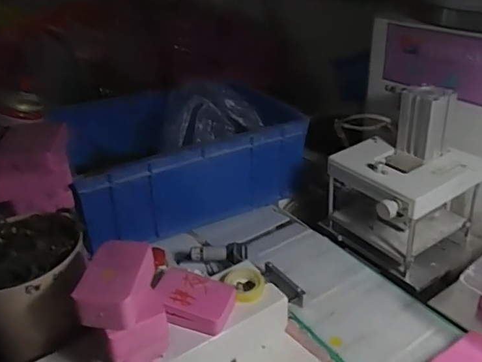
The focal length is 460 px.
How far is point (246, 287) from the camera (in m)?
0.463
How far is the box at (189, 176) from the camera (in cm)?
67.7
